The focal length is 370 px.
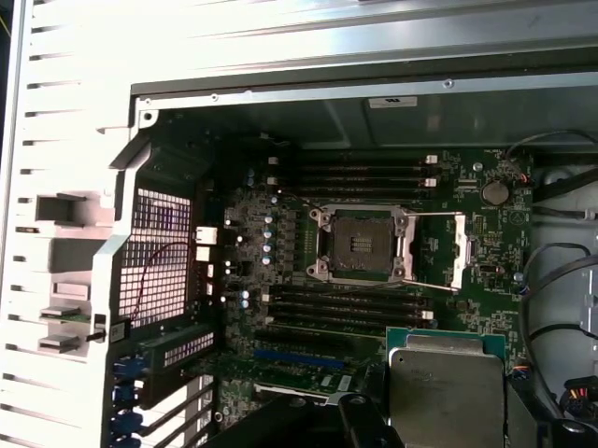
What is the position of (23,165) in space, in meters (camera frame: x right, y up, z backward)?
(-0.338, 0.078, -0.449)

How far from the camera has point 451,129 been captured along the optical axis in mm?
240

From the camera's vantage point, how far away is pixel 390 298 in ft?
0.93

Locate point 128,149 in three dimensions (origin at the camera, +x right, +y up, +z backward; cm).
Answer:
(-11.1, 5.2, -23.9)

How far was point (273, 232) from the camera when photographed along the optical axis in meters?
0.32

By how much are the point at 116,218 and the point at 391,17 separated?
29.7cm

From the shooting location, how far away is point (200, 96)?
221 mm

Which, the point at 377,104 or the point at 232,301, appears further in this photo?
the point at 232,301

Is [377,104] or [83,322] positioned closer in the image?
[377,104]

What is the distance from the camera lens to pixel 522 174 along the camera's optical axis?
0.26 m

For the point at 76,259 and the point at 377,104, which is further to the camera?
the point at 76,259

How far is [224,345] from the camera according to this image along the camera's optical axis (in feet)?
1.08

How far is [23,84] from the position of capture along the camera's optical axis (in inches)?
17.61

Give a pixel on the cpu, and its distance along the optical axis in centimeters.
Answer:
(448, 390), 13.8 centimeters

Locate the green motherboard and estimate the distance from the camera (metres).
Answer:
[281,271], 0.313 metres

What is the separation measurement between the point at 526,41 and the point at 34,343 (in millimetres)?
607

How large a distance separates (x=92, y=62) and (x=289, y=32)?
0.23 m

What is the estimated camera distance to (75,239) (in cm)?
30.2

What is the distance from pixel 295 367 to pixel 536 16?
355 millimetres
